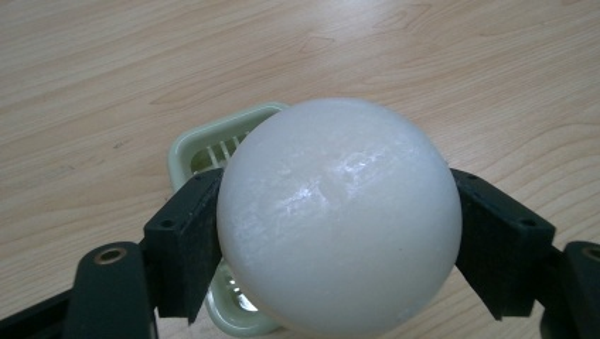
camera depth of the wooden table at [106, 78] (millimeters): 244
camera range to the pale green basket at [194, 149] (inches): 7.4
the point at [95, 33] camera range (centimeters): 26.5
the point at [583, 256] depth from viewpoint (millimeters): 61
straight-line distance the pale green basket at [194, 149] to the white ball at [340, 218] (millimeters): 144
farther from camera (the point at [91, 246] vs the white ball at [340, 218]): point at [91, 246]
